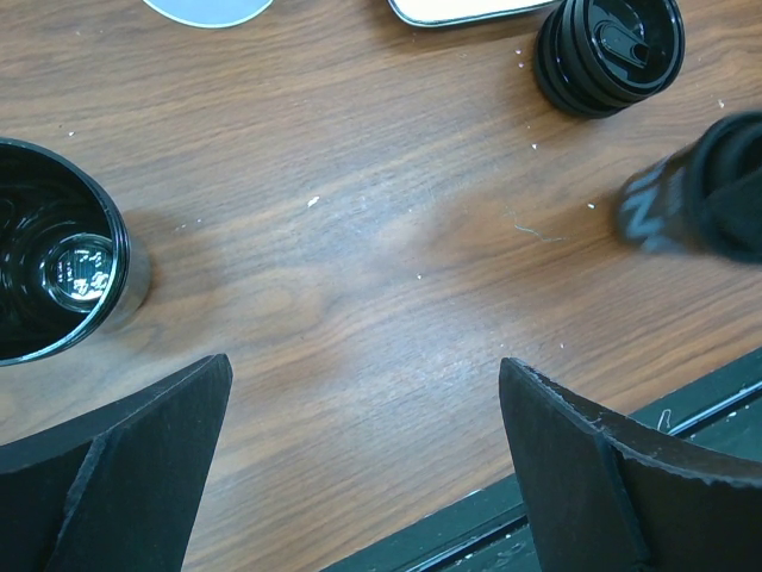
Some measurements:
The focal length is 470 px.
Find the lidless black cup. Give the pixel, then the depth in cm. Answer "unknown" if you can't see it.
x=54, y=268, 25.8 centimeters
